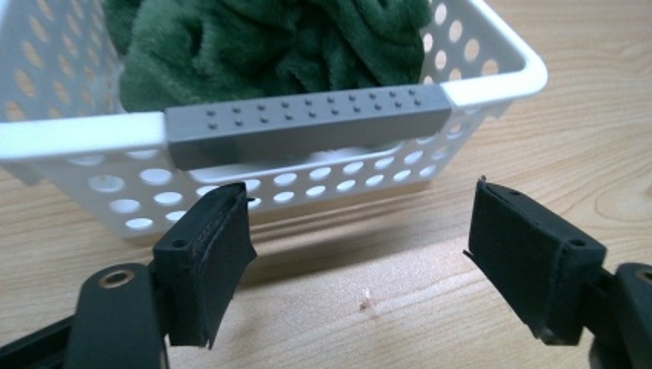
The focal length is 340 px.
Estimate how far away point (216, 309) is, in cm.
7.4
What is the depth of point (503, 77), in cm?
10.9
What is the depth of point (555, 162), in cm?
19.8
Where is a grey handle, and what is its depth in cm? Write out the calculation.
Pixel: (308, 122)
Opposite edges: (168, 140), (451, 111)
Size in pixels = √((451 - 168)² + (140 - 111)²) = 284 px
Physical size ≈ 7.9 cm
Depth = focal length · physical size / size in pixels = 340 · 7.9 / 284 = 9.5 cm
